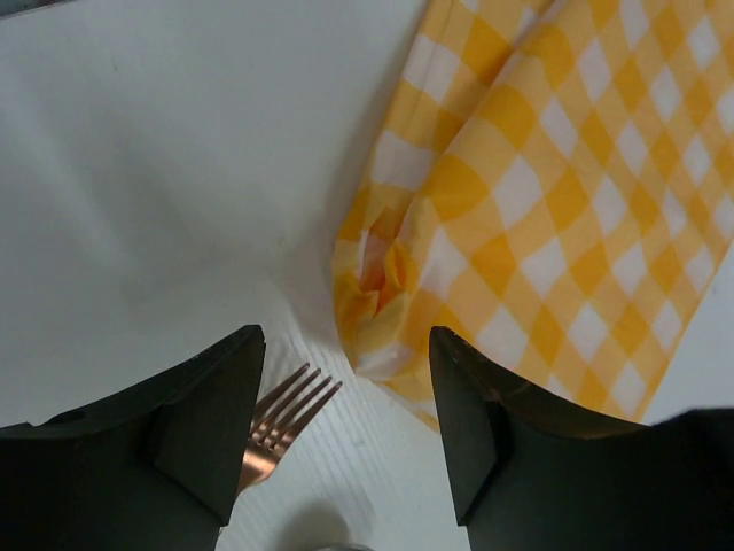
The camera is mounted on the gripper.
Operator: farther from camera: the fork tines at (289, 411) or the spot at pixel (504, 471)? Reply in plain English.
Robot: Comparing how far the fork tines at (289, 411) and the spot at pixel (504, 471) are from the camera, the farther is the fork tines at (289, 411).
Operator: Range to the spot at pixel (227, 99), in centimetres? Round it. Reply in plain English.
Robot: The spot at pixel (227, 99) appears at a camera distance of 17 centimetres.
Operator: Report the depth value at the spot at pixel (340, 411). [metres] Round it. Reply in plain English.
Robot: From where the picture was taken, the spot at pixel (340, 411) is about 0.21 metres away.
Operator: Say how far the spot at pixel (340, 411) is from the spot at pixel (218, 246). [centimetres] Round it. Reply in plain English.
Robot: The spot at pixel (340, 411) and the spot at pixel (218, 246) are 9 centimetres apart.
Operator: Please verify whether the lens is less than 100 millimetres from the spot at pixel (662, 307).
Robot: No.
